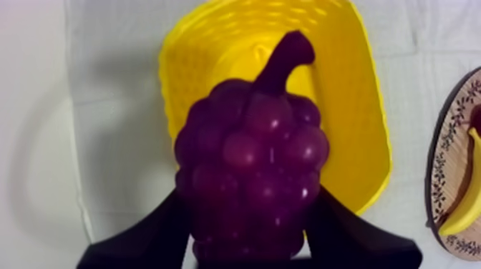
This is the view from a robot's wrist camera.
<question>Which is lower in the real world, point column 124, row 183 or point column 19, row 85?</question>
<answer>Point column 124, row 183 is lower.</answer>
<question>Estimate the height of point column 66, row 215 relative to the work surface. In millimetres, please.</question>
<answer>Its height is 31 mm.</answer>
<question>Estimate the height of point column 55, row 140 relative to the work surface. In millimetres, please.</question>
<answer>Its height is 31 mm.</answer>
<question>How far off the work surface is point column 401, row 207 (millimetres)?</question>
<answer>It's 0 mm up.</answer>
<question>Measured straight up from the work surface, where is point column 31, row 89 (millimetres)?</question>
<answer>Its height is 76 mm.</answer>
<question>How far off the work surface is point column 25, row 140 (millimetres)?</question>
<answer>It's 94 mm up.</answer>
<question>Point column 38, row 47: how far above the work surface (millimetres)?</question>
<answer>Its height is 60 mm.</answer>
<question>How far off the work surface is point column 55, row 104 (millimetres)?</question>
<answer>Its height is 24 mm.</answer>
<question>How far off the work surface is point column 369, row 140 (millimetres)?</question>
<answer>It's 89 mm up.</answer>
